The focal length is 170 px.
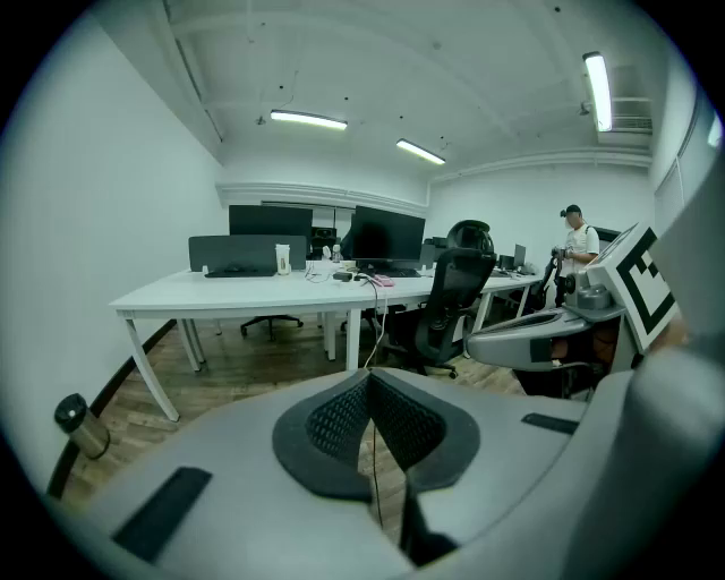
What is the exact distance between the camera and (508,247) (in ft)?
9.13

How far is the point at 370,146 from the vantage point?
3462 mm

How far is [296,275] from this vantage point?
1052 mm

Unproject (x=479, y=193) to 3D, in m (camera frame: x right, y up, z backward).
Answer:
(2.630, 2.156, -3.220)

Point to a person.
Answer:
[578, 245]

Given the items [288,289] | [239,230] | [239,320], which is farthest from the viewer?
[239,320]

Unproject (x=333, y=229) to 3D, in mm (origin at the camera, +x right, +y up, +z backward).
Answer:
(-693, 1243, -3570)

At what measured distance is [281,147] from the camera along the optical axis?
2.78 m

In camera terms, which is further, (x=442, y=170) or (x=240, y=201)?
(x=442, y=170)

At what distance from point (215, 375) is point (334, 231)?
329.8 centimetres

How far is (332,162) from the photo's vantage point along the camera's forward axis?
10.870ft

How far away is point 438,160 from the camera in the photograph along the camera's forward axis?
298.2 cm

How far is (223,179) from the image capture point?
249.8 centimetres

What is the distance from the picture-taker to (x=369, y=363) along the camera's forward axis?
1403 mm

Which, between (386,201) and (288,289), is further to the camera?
(386,201)

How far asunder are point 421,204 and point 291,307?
16.065 ft

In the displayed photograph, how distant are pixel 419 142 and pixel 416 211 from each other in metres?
1.81

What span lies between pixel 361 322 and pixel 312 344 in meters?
0.75
